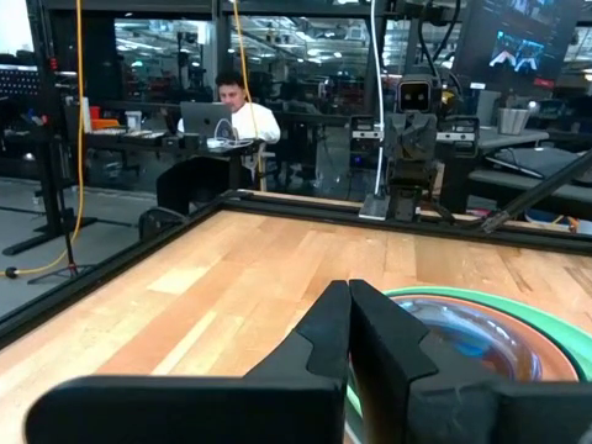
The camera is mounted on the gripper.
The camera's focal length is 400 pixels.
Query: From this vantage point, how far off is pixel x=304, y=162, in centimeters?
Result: 356.3 centimeters
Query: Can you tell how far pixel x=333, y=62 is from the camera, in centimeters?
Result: 330.2 centimeters
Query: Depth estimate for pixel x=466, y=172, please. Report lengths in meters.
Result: 1.027 meters
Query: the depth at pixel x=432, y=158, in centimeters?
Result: 55.0 centimeters
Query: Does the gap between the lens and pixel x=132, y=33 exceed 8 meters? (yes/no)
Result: no
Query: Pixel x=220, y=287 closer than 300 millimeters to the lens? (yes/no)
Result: no
